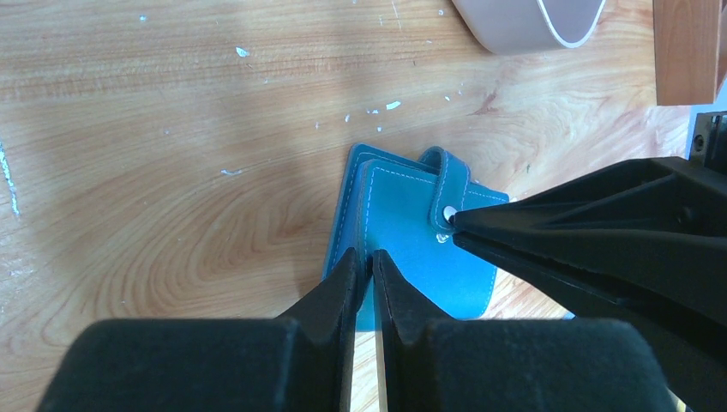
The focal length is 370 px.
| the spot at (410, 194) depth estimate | 0.156 m |
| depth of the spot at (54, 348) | 0.102 m |
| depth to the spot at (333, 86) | 0.146 m |
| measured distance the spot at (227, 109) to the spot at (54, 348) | 0.085 m |
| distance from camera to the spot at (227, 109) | 0.122 m |
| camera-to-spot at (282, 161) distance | 0.137 m |
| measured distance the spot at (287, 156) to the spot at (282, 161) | 0.003 m |
